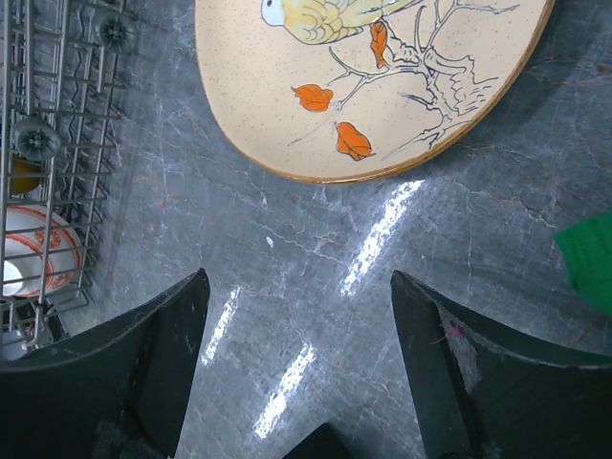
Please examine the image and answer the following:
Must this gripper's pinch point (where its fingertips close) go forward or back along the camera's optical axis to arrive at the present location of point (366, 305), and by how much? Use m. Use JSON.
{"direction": "forward", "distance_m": 0.060}

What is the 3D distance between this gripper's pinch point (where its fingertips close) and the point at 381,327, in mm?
78

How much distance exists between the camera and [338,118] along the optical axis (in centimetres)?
19.3

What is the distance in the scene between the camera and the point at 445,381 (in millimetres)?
95

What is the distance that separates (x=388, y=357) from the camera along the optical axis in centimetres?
20.3

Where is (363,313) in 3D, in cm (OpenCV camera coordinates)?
(3.4, 4.7, 21.0)

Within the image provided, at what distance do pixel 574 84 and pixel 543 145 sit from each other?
0.94 inches

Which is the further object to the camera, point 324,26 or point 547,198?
point 324,26

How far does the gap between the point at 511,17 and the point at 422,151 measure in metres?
0.056

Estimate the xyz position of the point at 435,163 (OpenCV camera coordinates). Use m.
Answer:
(0.062, -0.032, 0.177)

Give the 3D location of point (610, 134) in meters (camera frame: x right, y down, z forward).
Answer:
(0.113, -0.035, 0.136)

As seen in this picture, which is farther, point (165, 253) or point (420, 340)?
point (165, 253)

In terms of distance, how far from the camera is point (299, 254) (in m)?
0.235

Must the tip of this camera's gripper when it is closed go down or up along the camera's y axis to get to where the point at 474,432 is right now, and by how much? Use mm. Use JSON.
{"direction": "down", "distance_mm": 22}

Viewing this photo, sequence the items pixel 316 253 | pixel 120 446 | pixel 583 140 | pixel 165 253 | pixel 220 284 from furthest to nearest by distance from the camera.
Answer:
pixel 165 253, pixel 220 284, pixel 316 253, pixel 583 140, pixel 120 446

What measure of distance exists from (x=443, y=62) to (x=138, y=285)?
13.21 inches

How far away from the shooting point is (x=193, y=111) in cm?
28.8

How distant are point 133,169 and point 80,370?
12.82 inches

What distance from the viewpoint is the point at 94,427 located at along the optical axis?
0.224 feet

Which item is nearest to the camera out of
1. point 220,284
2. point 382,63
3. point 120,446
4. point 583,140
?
point 120,446

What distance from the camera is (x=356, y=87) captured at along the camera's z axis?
7.36 inches

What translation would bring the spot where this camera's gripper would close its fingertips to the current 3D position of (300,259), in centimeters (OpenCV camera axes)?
(0.0, -0.2, 8.7)

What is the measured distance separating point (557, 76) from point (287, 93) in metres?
0.130

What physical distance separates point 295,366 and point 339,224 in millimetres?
103

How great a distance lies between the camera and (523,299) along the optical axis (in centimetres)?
15.9

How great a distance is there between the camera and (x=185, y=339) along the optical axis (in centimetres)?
12.1

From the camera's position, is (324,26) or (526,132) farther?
(324,26)
